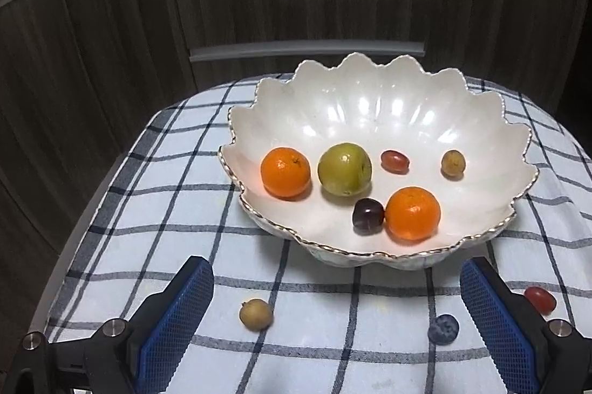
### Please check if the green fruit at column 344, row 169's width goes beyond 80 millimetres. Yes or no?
no

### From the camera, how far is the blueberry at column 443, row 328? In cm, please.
20.2 centimetres or so.

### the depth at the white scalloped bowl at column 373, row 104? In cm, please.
Roughly 39.5 centimetres from the viewpoint.

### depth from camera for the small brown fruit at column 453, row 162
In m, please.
Its depth is about 0.307 metres.

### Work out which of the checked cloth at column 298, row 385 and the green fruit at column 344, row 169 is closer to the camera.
The checked cloth is the nearer one.

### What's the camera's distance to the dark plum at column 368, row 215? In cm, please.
It's about 26.5 centimetres away.

